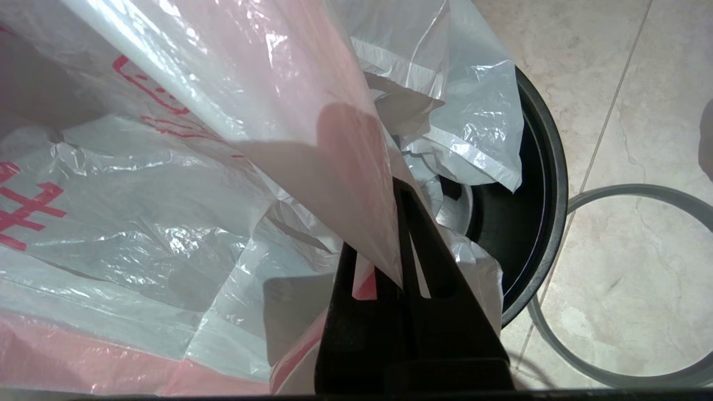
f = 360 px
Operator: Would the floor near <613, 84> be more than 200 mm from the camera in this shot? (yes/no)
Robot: Yes.
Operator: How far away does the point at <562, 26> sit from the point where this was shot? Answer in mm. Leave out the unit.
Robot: 468
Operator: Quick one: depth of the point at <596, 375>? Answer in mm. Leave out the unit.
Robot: 461
